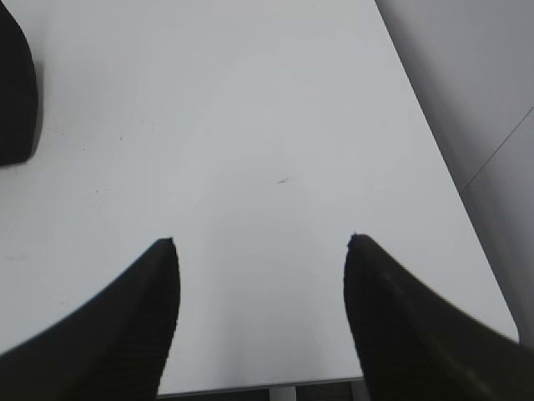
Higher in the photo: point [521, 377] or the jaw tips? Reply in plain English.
The jaw tips are higher in the photo.

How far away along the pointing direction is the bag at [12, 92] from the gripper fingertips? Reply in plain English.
Close to 28.9 cm.

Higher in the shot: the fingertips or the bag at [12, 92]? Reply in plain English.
In the shot, the bag at [12, 92] appears higher than the fingertips.

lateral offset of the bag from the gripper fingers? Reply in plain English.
Maybe 22.7 cm to the left.

